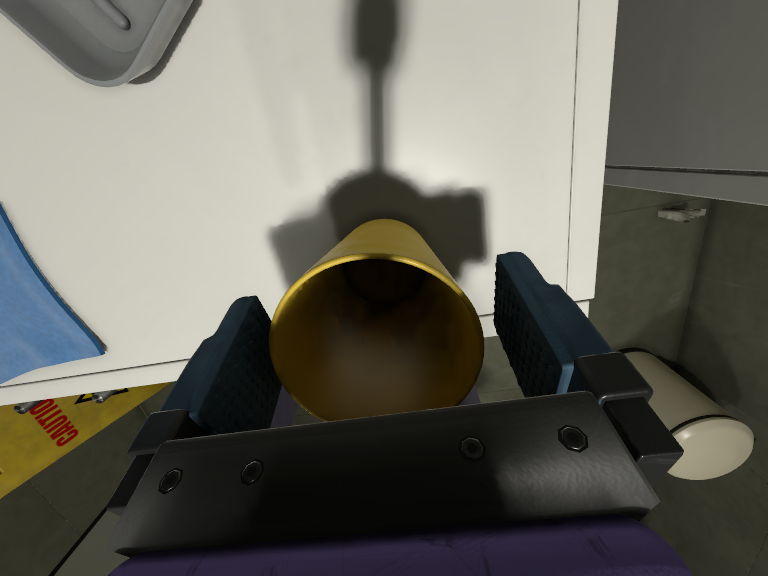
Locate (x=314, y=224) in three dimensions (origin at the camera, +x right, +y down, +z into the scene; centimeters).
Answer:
(-4.3, -3.9, 18.9)

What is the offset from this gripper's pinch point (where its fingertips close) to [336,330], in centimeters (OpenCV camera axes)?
(-2.3, 1.3, 2.9)

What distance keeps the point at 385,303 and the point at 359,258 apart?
0.376 ft

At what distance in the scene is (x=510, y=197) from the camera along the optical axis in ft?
0.587

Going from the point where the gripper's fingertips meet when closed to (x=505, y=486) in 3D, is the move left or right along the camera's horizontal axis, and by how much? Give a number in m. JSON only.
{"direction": "right", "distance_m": 0.022}

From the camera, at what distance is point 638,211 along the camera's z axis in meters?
0.993

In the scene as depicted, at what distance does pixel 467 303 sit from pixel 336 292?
0.322 feet

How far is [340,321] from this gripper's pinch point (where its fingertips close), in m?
0.044

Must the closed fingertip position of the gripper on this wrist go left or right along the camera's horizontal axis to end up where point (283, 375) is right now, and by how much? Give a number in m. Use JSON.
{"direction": "left", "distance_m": 0.035}

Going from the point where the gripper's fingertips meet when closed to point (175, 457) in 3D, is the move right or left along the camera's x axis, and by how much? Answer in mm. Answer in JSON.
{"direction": "left", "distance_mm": 44}

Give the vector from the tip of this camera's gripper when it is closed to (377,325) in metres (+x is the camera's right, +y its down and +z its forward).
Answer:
(-0.003, 0.013, 0.051)

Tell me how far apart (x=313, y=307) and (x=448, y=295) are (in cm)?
6.3

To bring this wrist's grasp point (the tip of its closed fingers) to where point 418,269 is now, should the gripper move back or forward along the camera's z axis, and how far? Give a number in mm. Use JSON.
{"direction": "forward", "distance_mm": 63}

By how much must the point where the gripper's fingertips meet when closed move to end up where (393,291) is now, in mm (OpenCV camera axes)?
(8, -7, 70)

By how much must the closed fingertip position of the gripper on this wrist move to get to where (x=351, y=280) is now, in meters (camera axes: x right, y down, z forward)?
(-0.020, -0.014, 0.068)

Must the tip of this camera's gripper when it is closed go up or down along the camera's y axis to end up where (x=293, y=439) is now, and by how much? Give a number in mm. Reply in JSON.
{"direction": "down", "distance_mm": 23}

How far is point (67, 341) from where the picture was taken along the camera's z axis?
0.227m

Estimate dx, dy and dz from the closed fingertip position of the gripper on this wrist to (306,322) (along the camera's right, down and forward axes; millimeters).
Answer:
(-33, 6, 4)

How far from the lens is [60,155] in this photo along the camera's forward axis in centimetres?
17.8

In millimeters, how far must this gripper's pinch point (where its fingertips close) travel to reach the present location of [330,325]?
38
